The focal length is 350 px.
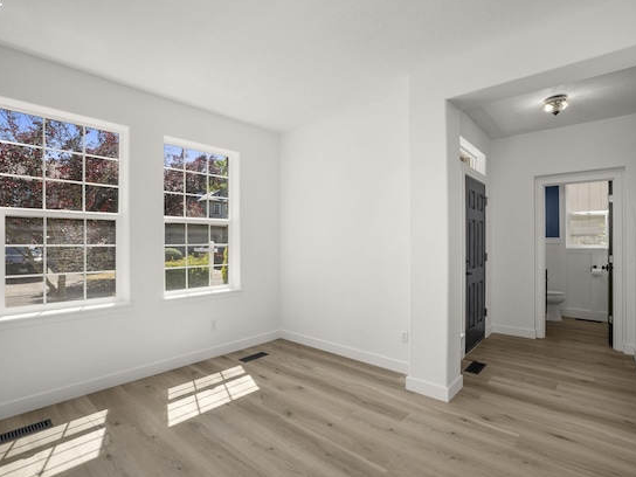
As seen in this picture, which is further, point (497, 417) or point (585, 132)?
point (585, 132)

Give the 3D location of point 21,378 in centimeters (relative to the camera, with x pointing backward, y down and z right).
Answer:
(-277, 110, -233)

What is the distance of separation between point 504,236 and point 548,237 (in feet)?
6.88

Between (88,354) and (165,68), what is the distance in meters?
2.60

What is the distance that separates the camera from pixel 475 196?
438 centimetres

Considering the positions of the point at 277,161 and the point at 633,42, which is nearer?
the point at 633,42

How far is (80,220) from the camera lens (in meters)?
3.19

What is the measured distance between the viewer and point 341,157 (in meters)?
4.14

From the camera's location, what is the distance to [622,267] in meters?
4.20

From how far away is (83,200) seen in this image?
3212 mm

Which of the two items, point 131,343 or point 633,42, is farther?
point 131,343

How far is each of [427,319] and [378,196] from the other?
1436mm

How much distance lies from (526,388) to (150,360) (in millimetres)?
3599

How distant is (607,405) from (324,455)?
239 cm

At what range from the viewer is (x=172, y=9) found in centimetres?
230

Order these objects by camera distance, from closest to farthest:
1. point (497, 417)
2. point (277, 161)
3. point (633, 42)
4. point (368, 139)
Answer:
point (633, 42) → point (497, 417) → point (368, 139) → point (277, 161)

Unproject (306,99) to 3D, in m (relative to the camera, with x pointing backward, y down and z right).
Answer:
(-3.72, -1.47, -0.12)

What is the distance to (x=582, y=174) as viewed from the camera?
4511 mm

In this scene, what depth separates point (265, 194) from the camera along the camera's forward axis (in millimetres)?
4684

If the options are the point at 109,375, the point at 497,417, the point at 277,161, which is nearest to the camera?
the point at 497,417

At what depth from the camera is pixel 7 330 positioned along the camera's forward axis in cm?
271

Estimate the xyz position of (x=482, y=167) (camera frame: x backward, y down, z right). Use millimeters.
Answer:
(-4791, -977, 2270)

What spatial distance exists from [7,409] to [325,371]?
262 centimetres
